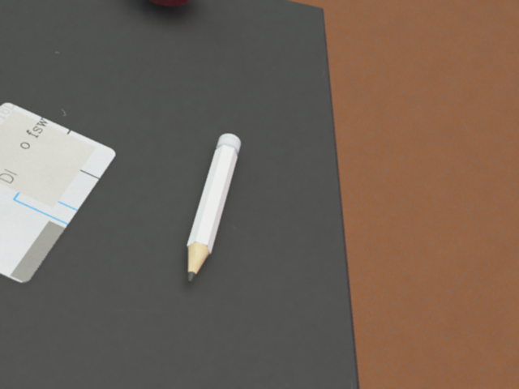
In this image, the depth of the pencil at (212, 203) is roughly 47.4 cm.
Along the camera's viewing axis, the card at (40, 185) is 46.6 cm out.
Of point (140, 0) and point (404, 306), the one farther from the camera is point (404, 306).
From the lens, point (481, 84) is about 194.3 cm away.
Seen from the camera, of point (408, 36) and point (45, 138) the further one is point (408, 36).
